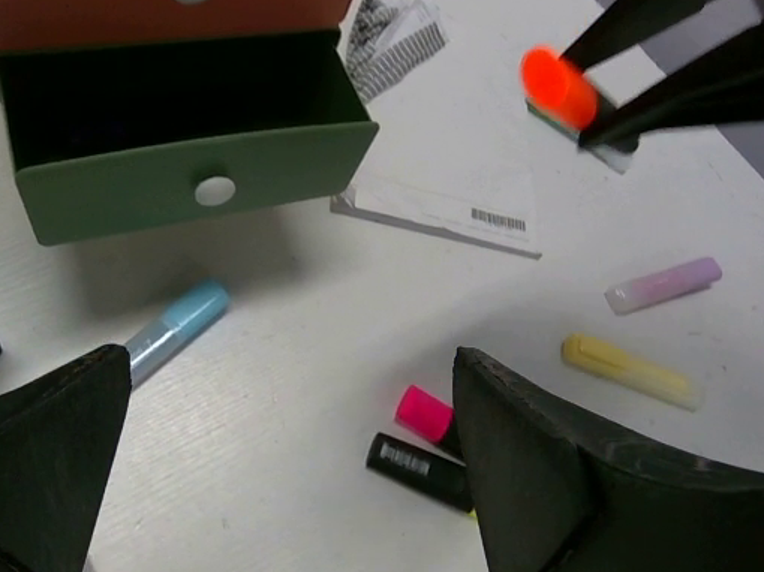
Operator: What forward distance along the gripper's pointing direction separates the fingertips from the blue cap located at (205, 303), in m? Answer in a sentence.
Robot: The forward offset of the blue cap located at (205, 303) from the gripper's fingertips along the tool axis is 0.158 m.
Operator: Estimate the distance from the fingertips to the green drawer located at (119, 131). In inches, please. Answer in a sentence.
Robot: Measured from the fingertips, the green drawer located at (119, 131) is 9.7 in away.
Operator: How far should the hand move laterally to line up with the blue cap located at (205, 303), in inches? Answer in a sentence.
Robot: Lining my fingers up with the blue cap located at (205, 303) takes a sideways move of 2.5 in left.
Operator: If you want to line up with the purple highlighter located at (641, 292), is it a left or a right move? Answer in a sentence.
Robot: Relative to the end effector, the purple highlighter located at (641, 292) falls on the right.
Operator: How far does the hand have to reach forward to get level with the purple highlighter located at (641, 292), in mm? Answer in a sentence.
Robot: Only counting the approach direction, the purple highlighter located at (641, 292) is forward of the fingertip plane by 230 mm.
